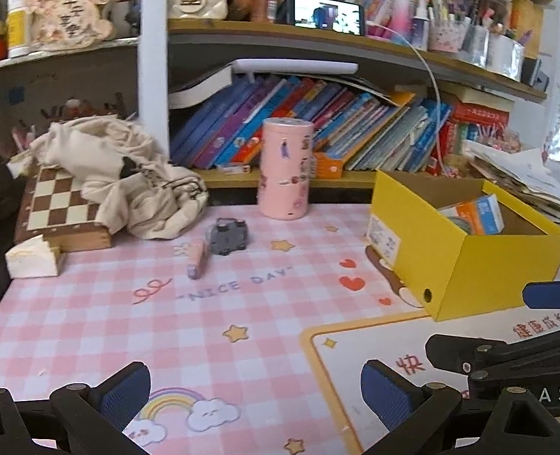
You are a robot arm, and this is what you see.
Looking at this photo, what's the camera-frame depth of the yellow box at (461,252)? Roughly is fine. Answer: 37 centimeters, roughly.
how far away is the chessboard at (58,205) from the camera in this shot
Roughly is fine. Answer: Roughly 47 centimeters.
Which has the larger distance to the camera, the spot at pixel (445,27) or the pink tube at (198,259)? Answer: It would be the spot at pixel (445,27).
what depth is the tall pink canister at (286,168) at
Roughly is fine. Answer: I'd estimate 59 centimeters.
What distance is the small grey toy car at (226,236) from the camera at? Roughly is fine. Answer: It's roughly 50 centimeters from the lens.
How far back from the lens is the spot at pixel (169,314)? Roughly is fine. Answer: The camera is 39 centimeters from the spot at pixel (169,314).
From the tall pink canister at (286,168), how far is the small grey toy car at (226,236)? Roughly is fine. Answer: It's about 16 centimeters.
